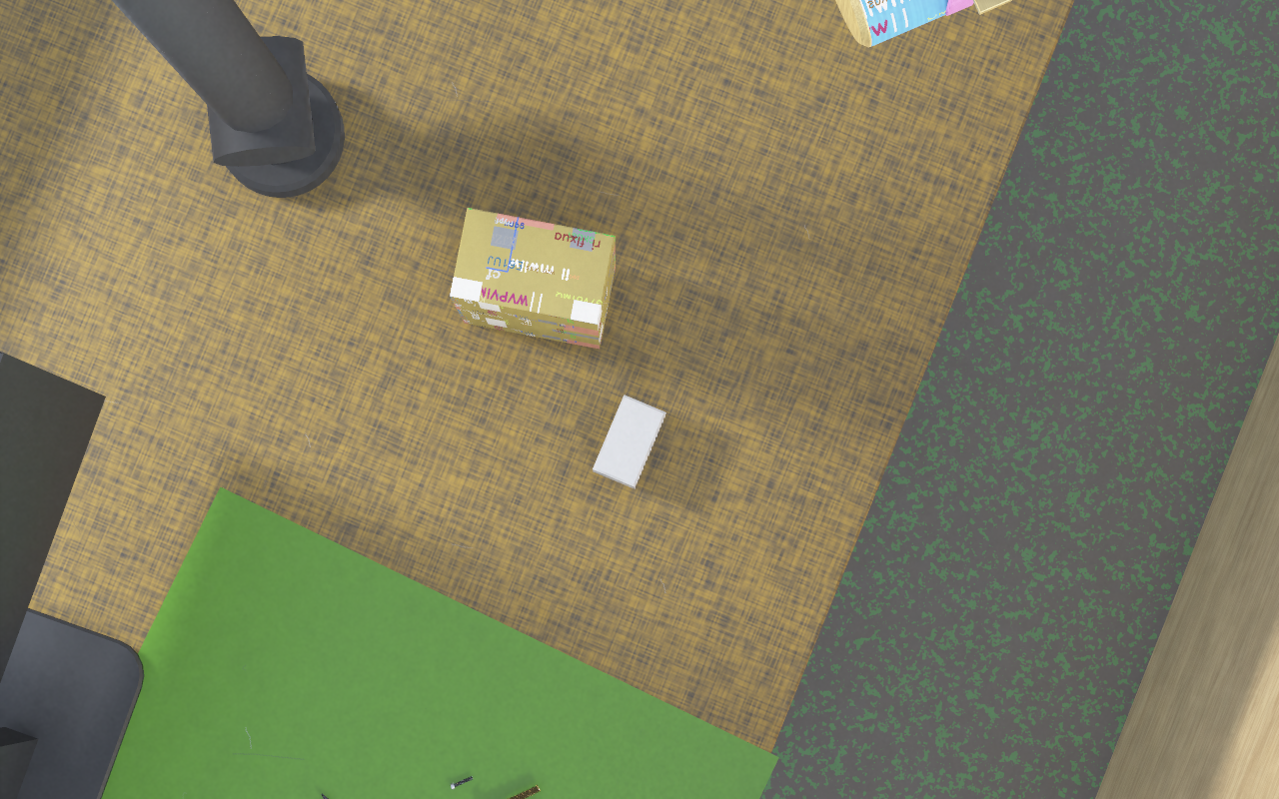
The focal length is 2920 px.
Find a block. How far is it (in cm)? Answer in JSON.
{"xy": [629, 441], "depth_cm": 202.9}
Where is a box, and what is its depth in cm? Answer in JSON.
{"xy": [534, 278], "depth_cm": 189.6}
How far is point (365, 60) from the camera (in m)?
2.085
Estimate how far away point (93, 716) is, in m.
2.038
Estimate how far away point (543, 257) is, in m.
1.897
